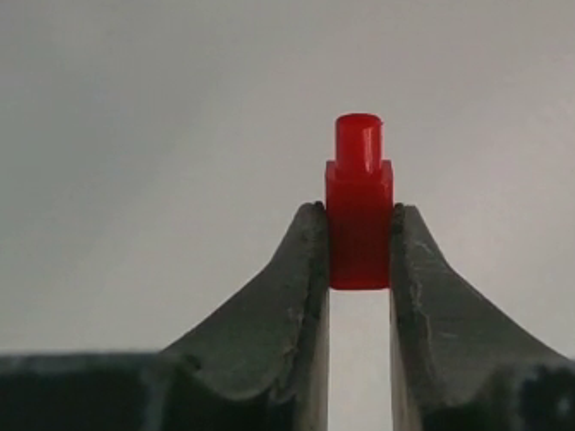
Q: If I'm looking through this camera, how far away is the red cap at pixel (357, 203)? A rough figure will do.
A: Estimated at 14 centimeters.
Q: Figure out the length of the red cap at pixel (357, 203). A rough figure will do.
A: I make the red cap at pixel (357, 203) about 3 centimeters.
